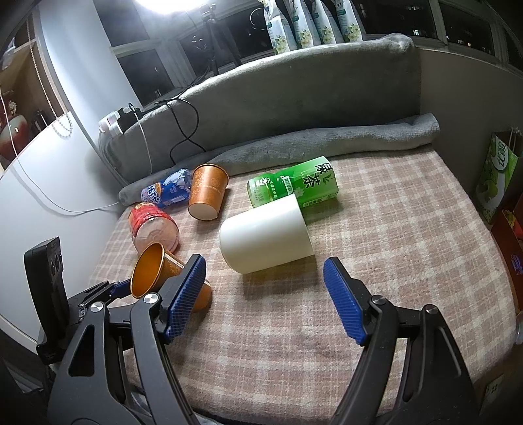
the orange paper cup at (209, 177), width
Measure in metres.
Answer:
Maybe 0.057 m.
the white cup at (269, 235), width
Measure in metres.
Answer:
Maybe 0.067 m.
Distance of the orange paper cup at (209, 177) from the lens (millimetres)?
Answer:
The camera is 338 mm from the orange paper cup at (209, 177).
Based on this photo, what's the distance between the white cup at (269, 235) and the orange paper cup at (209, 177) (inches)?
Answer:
About 7.4 in.
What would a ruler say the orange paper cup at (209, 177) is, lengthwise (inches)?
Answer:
close to 3.9 in
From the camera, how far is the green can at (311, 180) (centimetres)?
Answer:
I'd say 25.2 cm.
